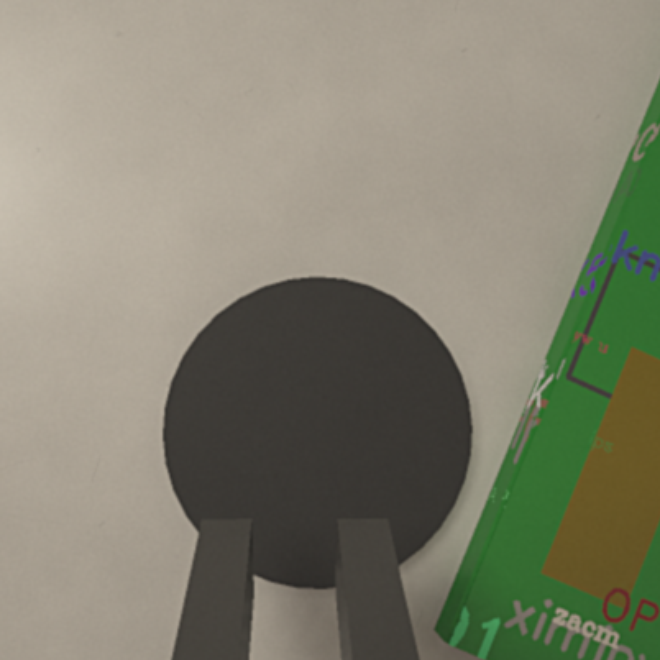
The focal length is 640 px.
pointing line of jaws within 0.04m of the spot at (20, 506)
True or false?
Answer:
False.
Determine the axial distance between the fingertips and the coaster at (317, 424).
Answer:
The coaster at (317, 424) is 5cm ahead.
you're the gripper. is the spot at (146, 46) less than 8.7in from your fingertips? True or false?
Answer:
True.
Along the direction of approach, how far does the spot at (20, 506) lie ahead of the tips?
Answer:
Estimated 3cm.
